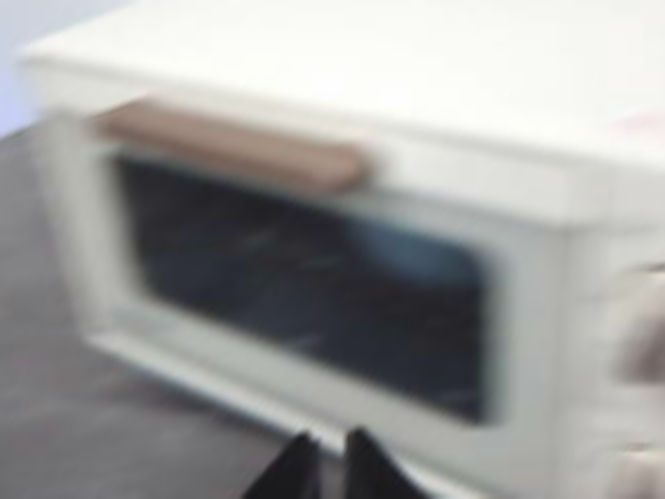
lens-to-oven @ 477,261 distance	33.5 centimeters.
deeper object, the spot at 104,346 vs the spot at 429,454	The spot at 104,346.
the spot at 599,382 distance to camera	32.4 centimeters.
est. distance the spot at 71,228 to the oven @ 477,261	24.7 centimeters.
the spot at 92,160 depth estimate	44.9 centimeters.
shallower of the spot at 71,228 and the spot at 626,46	The spot at 626,46.
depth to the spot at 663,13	38.3 centimeters.
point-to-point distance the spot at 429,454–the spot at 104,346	21.4 centimeters.
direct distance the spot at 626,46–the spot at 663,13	4.1 centimeters.
